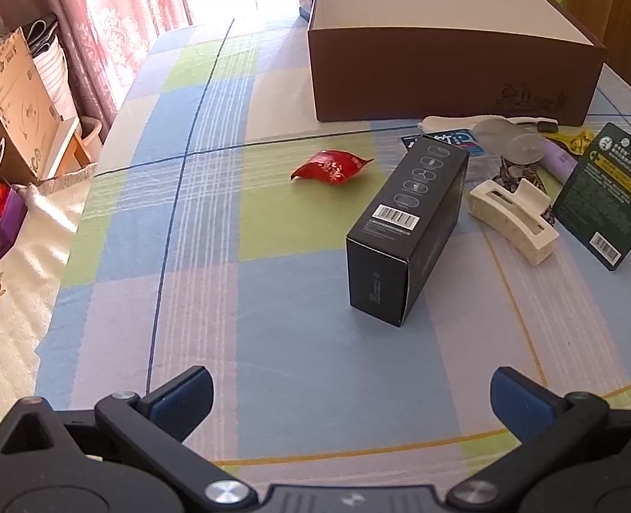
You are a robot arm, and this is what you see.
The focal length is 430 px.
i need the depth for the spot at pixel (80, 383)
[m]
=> roughly 0.304 m
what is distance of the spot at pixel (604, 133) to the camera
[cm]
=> roughly 29.0 cm
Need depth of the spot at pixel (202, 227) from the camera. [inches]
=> roughly 15.8 in
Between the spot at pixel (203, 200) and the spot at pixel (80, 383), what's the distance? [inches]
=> roughly 8.6 in
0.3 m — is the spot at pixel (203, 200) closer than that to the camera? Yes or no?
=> no
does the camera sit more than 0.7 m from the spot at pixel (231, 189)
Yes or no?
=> no
